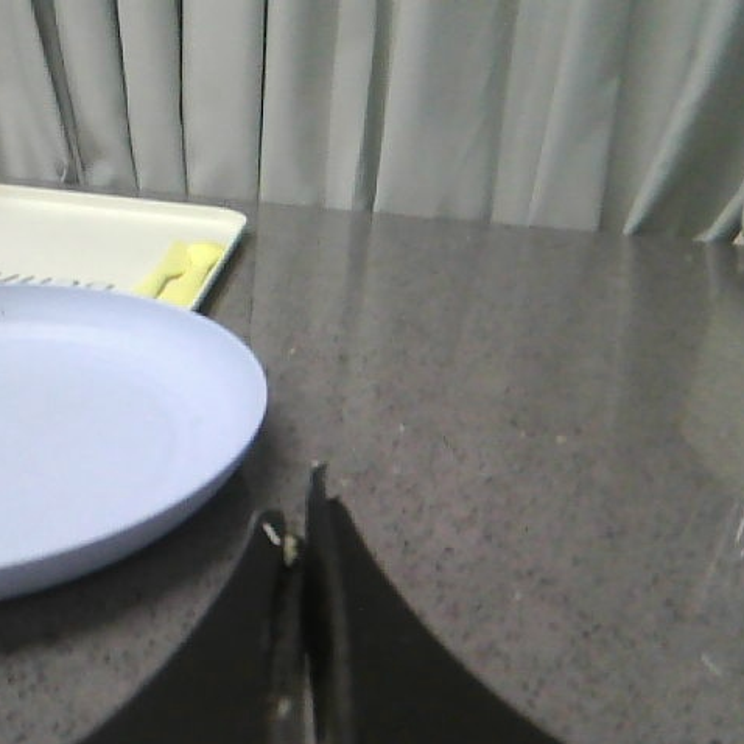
Q1. Test item: indicate whether the plate at <0, 439> is located left or right of the gripper.
A1. Left

Q2. How far does the arm still need to advance before the fingertips are even with the plate at <0, 439>? Roughly is fine.
A2. 183 millimeters

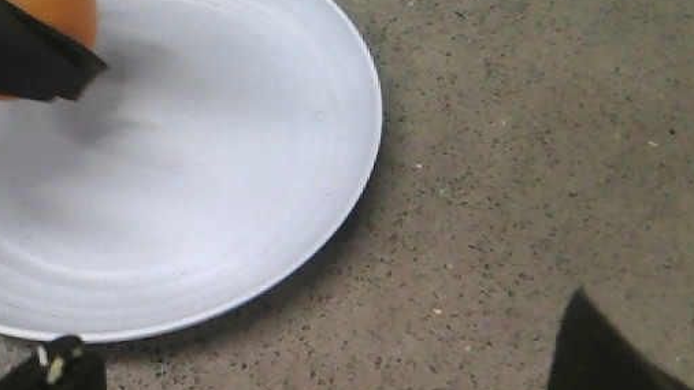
Q3. Test item: indicate whether the plate at <125, 212> is located left or right of the gripper.
A3. Left

Q4. How far does the arm still need to advance before the fingertips are even with the plate at <125, 212>? Roughly is fine.
A4. 170 millimeters

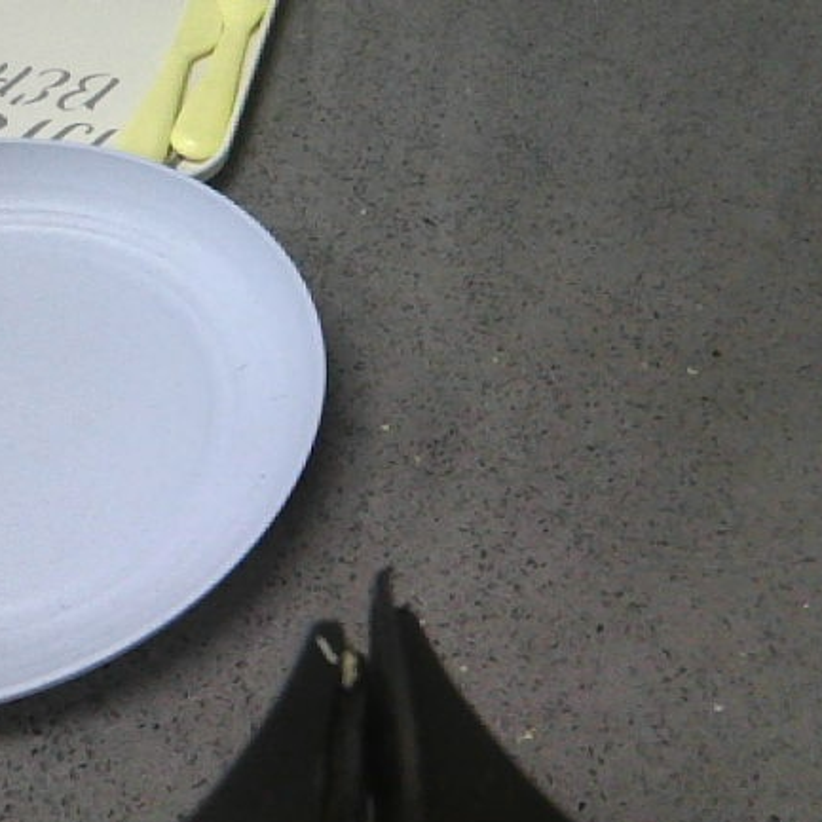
Q5. Test item: indicate whether the plate at <35, 359> is located left or right of the gripper.
A5. Left

Q6. How far does the arm still need to advance before the fingertips are even with the plate at <35, 359>? Roughly is fine.
A6. 218 millimeters

